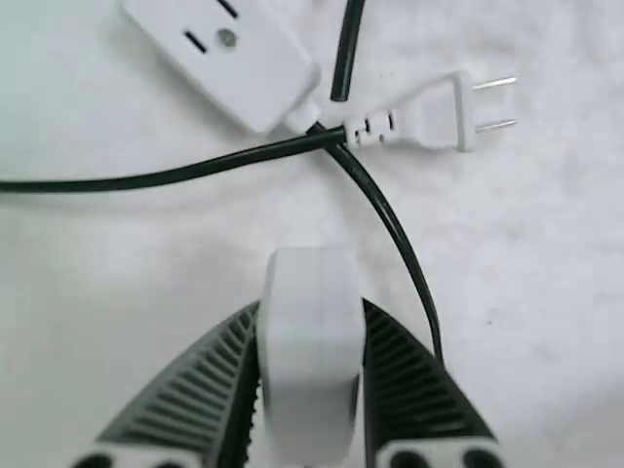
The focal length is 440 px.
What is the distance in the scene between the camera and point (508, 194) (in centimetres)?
16.0

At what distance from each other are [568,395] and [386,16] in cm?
19.0

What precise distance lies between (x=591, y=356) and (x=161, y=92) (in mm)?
211

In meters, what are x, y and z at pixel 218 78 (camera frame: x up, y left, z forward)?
(0.043, 0.024, 0.126)

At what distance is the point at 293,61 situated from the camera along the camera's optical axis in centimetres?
12.5

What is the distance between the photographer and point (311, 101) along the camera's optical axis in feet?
0.433

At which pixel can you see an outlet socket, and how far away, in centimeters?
[229, 54], 12.3 centimeters

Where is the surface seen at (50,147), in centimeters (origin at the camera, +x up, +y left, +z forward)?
(2.7, 8.5, 14.9)

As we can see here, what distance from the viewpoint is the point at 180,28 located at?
11.9 cm

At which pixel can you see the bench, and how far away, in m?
(118, 293), 0.176 m

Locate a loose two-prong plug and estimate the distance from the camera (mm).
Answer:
(429, 116), 142 mm

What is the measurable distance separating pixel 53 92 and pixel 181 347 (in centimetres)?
10.9

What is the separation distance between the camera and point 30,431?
20.9cm

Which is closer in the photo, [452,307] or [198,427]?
[198,427]

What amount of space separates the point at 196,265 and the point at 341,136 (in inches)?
3.04

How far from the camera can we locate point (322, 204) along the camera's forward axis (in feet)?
0.521

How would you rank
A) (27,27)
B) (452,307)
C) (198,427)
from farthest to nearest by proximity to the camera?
(452,307) > (27,27) > (198,427)

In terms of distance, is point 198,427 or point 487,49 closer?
point 198,427

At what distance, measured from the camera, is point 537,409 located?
0.695 ft

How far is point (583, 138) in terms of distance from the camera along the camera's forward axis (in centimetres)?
15.2
